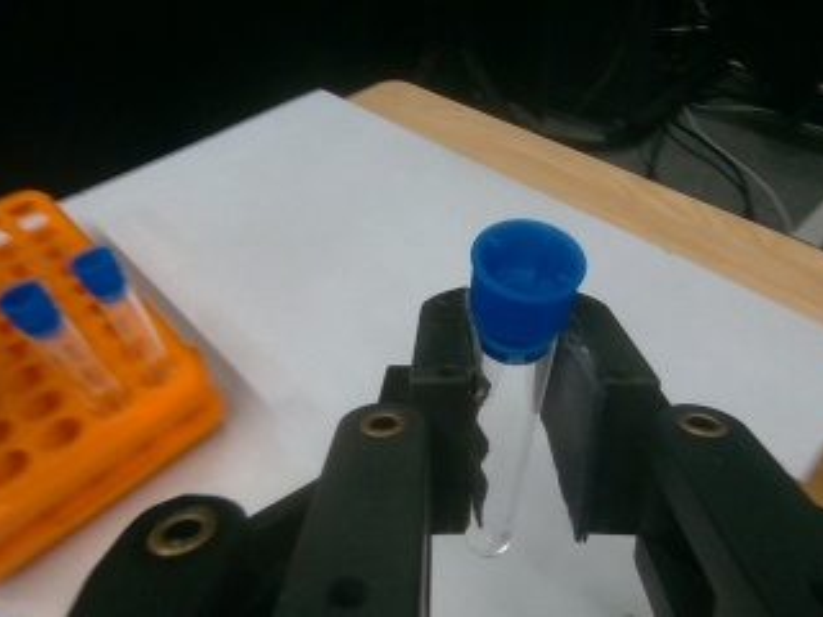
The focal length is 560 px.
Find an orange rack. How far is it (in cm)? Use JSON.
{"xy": [24, 456], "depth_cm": 23.7}
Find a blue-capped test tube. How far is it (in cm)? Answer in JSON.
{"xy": [96, 268], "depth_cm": 21.5}
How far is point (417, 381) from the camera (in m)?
0.073
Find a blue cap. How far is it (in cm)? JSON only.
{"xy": [528, 263], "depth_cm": 7.4}
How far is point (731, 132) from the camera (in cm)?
172.2
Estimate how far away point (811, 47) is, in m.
1.395
